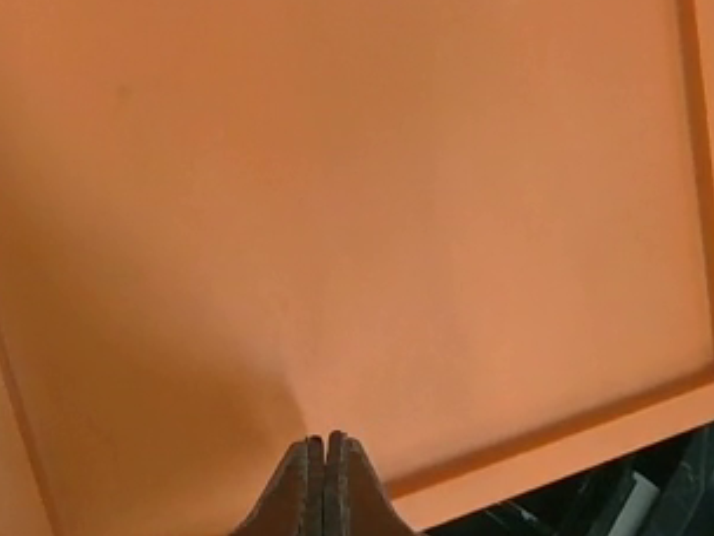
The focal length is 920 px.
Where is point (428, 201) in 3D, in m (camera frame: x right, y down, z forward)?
(0.012, -0.011, 0.163)

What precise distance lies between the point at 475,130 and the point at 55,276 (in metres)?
0.076

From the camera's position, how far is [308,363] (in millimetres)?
156

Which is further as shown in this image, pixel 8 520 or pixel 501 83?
pixel 501 83

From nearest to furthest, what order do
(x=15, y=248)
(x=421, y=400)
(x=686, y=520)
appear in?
(x=15, y=248) → (x=421, y=400) → (x=686, y=520)

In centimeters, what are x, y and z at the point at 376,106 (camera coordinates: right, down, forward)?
(0.3, -2.7, 15.8)

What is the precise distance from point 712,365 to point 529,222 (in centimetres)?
5.4

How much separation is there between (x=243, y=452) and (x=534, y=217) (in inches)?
2.65

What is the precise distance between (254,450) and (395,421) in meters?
0.026

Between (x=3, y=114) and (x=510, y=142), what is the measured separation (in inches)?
3.35

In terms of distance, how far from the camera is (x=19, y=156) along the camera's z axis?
5.37 inches

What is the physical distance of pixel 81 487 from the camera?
0.472ft

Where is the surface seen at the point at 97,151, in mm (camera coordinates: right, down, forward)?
(-39, -17, 140)

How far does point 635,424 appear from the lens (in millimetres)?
181

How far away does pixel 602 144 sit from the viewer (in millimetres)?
173

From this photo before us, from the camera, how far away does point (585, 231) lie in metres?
0.174

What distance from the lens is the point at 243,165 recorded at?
5.87 inches

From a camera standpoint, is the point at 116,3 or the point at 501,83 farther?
the point at 501,83

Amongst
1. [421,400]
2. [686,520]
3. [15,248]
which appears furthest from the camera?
[686,520]

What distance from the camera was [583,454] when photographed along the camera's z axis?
17.8 centimetres

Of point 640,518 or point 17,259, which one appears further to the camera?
point 640,518

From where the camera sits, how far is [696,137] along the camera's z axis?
17.9 centimetres
